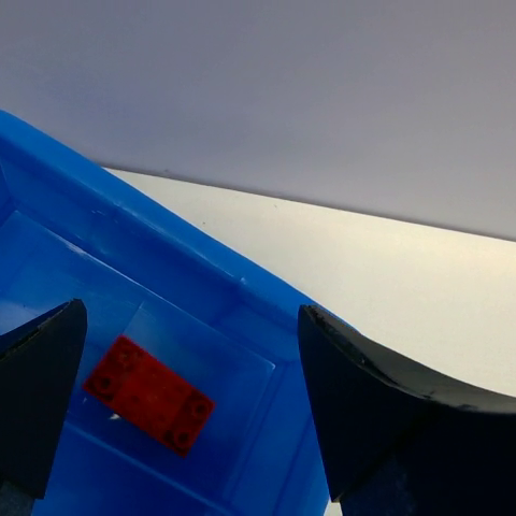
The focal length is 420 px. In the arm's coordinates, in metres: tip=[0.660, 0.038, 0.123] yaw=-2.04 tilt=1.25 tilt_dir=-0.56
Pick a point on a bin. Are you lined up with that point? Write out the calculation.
Bin: pixel (133, 220)
Where the gripper would land if lowered vertically: (150, 349)
Offset right in the picture ≈ -0.021 m
Offset up in the picture ≈ 0.041 m
Picture right, in the arm's axes = (cos(yaw), sin(yaw)) = (cos(-2.04), sin(-2.04)) = (-0.452, -0.892)
Picture up, in the arm's axes = (-sin(yaw), cos(yaw)) = (0.892, -0.452)
Move = offset right × picture right + offset up × picture up = -0.021 × (-0.452, -0.892) + 0.041 × (0.892, -0.452) = (0.046, 0.000) m
Target = tip + move = (0.660, 0.038) + (0.046, 0.000) = (0.706, 0.038) m
Length of the move = √(0.046² + 0.000²) = 0.046 m
Lined up (within 0.02 m)? 0.046 ≥ 0.02, so no
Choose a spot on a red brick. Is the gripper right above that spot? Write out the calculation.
Red brick: pixel (149, 395)
Where the gripper would land if lowered vertically: (150, 349)
Offset right in the picture ≈ -0.002 m
Offset up in the picture ≈ -0.026 m
Picture right, in the arm's axes = (cos(yaw), sin(yaw)) = (cos(-2.04), sin(-2.04)) = (-0.452, -0.892)
Picture up, in the arm's axes = (-sin(yaw), cos(yaw)) = (0.892, -0.452)
Move = offset right × picture right + offset up × picture up = -0.002 × (-0.452, -0.892) + (-0.026) × (0.892, -0.452) = (-0.022, 0.014) m
Target = tip + move = (0.660, 0.038) + (-0.022, 0.014) = (0.638, 0.052) m
Length of the move = √((-0.022)² + 0.014²) = 0.026 m
Lined up (within 0.02 m)? 0.026 ≥ 0.02, so no
